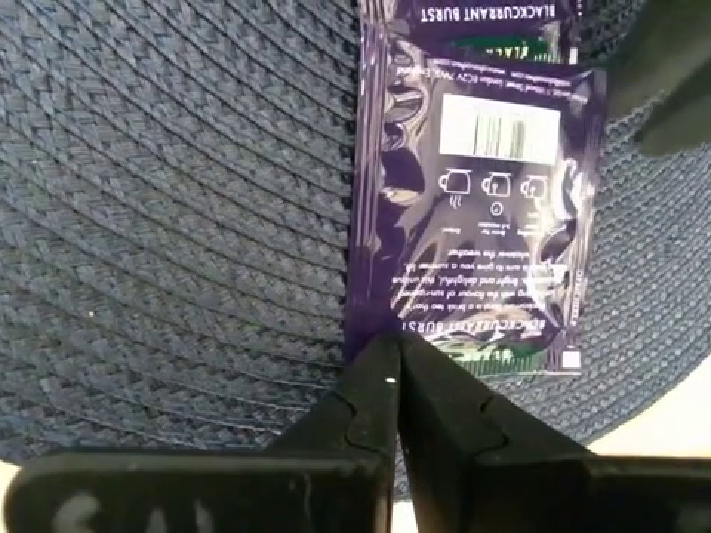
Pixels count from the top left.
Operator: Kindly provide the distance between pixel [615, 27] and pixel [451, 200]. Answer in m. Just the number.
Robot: 0.066
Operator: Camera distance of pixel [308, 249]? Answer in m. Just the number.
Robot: 0.092
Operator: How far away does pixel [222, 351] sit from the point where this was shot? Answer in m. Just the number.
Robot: 0.088
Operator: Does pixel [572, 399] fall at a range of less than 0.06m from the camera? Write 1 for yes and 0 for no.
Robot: 0
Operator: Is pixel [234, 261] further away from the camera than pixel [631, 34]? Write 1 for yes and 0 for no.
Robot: 0
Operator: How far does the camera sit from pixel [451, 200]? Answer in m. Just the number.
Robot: 0.102
